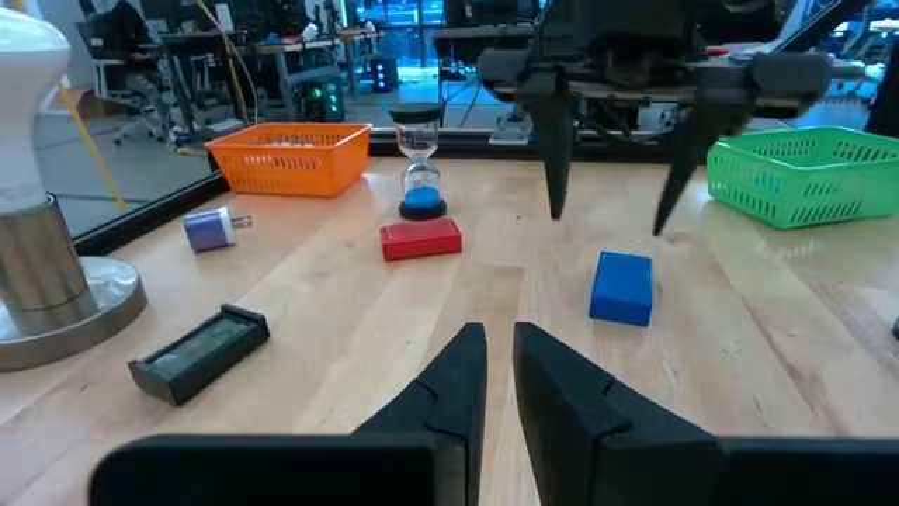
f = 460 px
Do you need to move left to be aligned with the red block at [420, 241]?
yes

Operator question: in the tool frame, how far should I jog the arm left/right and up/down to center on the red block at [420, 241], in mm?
You'd move 36 mm left and 52 mm down.

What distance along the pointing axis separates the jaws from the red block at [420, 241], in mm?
237 mm forward.

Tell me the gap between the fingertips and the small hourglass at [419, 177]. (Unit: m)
Looks like 0.322 m.

